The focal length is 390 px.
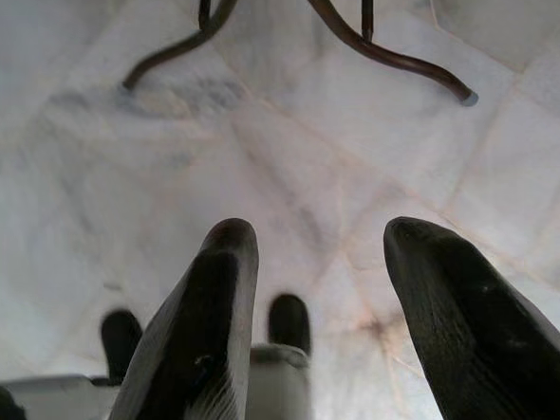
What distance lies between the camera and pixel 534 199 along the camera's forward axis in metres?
0.641

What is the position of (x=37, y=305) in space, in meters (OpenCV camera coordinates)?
(-0.437, 0.173, 0.692)

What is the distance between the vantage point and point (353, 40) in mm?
536

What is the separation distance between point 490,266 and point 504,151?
2.273 feet

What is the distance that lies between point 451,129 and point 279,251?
37.0cm

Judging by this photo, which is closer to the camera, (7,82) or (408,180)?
(408,180)

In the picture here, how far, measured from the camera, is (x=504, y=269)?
2.062 feet

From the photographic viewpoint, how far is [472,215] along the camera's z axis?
645 mm

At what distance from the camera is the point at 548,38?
0.690 metres

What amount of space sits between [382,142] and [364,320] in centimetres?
30.8

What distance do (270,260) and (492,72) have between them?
52.1 centimetres

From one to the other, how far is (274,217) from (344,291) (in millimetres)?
172

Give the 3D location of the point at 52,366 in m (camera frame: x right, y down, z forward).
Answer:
(-0.399, 0.275, 0.674)

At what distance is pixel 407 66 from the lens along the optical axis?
0.580 m

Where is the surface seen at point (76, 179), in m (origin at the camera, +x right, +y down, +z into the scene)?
(-0.382, -0.057, 0.720)

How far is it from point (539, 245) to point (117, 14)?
937 mm

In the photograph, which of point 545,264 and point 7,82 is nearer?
point 545,264

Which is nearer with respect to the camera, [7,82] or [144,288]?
[144,288]

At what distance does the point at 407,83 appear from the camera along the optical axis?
689mm

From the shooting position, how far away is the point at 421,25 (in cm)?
70.7

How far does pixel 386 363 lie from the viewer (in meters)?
0.616
